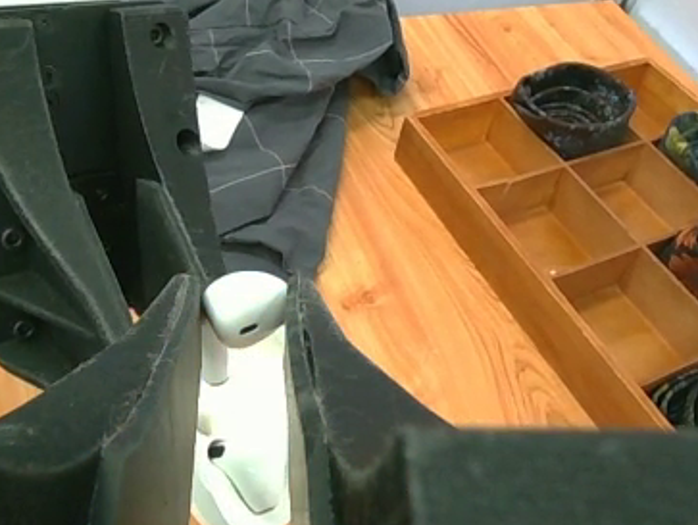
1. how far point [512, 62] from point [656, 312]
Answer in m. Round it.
0.31
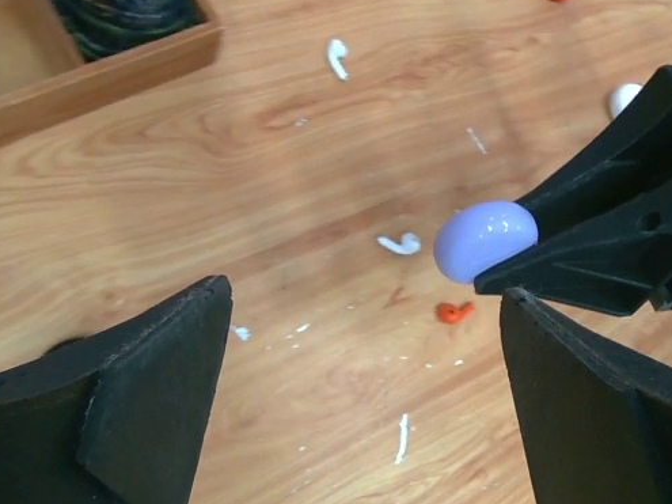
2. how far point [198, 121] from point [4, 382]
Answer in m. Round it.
0.32
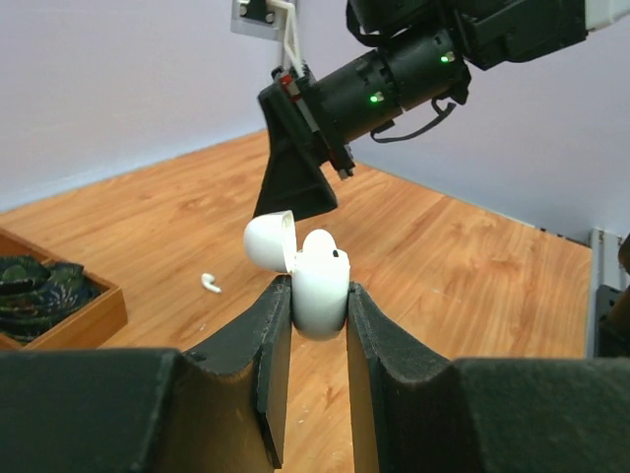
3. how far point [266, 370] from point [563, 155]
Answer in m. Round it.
0.78
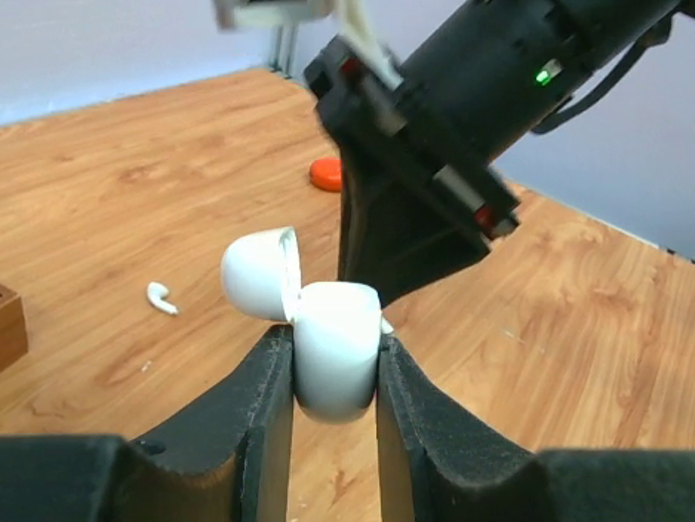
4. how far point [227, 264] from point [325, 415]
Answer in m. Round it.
0.04
